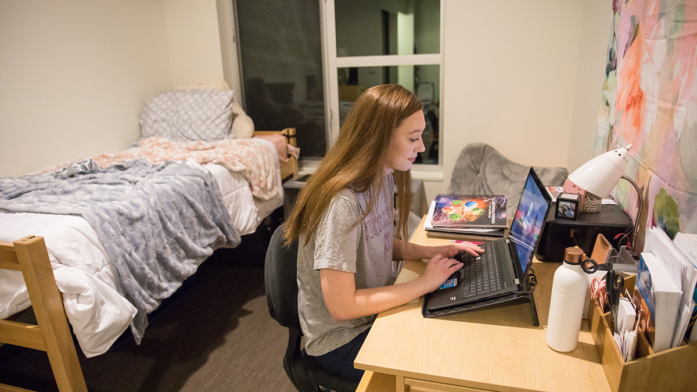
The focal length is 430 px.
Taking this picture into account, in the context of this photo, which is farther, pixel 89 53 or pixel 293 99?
pixel 293 99

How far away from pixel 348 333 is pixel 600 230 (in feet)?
2.43

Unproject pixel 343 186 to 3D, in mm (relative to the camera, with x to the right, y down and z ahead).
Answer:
(-12, -22, 1029)

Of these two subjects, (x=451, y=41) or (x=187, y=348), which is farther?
(x=451, y=41)

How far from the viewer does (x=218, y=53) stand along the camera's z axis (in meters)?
3.34

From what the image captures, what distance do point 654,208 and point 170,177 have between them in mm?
1991

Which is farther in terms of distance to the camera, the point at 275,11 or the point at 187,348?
the point at 275,11

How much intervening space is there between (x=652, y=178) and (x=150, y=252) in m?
1.83

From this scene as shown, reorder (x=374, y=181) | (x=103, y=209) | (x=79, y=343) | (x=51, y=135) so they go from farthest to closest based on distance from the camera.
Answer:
(x=51, y=135) > (x=103, y=209) > (x=79, y=343) > (x=374, y=181)

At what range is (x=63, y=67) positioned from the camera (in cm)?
266

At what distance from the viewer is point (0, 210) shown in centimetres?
178

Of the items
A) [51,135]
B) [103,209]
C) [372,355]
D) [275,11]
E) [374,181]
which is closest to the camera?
[372,355]

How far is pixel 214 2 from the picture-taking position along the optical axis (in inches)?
128

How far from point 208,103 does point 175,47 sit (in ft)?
2.40

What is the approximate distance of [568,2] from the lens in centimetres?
249

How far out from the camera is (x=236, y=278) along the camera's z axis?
275 cm

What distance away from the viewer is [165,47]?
137 inches

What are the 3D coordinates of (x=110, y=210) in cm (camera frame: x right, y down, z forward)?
(-97, 6, 177)

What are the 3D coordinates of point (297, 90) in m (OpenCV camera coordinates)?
(-0.41, -0.84, 3.46)

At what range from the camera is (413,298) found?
103 centimetres

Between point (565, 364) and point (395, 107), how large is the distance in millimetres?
648

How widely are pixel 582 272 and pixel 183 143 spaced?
2.70 m

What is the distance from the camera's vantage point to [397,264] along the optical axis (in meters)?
1.93
